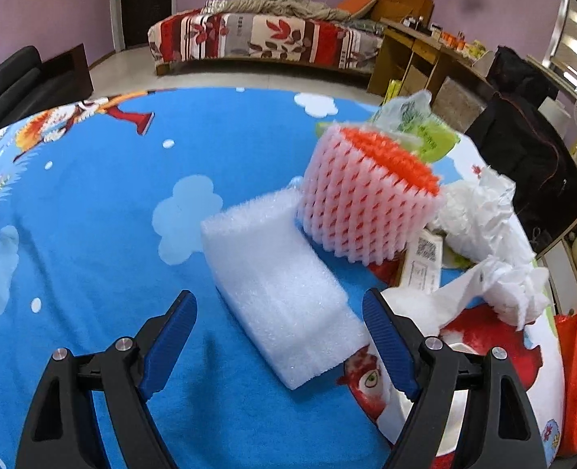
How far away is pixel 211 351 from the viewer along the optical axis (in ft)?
0.410

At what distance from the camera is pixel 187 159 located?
0.684 feet

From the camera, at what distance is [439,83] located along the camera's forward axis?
98.9cm

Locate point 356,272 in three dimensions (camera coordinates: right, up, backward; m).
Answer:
(0.047, -0.026, -0.167)

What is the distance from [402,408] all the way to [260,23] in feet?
6.928

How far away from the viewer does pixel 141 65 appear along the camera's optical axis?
6.082ft

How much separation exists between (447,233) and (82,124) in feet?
1.449

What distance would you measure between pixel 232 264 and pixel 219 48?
2.082 metres

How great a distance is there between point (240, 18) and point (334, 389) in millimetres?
2110

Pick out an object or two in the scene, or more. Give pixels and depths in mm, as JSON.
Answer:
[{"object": "blue cartoon mat", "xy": [78, 213], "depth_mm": 158}, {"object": "green plastic bag", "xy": [413, 124], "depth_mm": 155}, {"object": "white foam block", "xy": [276, 282], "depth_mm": 116}]

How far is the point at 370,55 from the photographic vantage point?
5.115 ft

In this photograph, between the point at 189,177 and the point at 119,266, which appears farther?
the point at 189,177

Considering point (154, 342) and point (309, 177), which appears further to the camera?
point (309, 177)

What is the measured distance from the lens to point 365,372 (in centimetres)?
12.9

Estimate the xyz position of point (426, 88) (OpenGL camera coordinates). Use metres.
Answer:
(0.779, 0.805, -1.053)

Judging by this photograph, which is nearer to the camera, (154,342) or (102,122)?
(154,342)

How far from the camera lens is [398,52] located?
1396 mm

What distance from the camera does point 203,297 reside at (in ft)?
0.468
